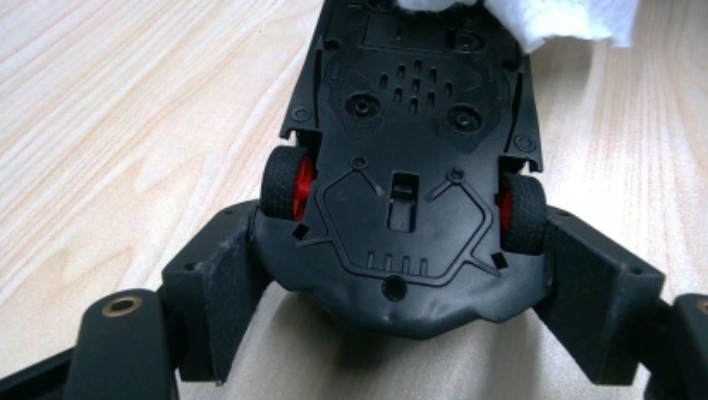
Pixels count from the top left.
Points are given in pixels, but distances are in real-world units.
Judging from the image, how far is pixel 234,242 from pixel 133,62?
The distance is about 148mm.

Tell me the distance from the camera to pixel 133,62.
173mm.

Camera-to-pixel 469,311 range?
Around 66mm.

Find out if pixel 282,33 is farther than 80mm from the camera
yes

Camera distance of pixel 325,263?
Roughly 70mm.

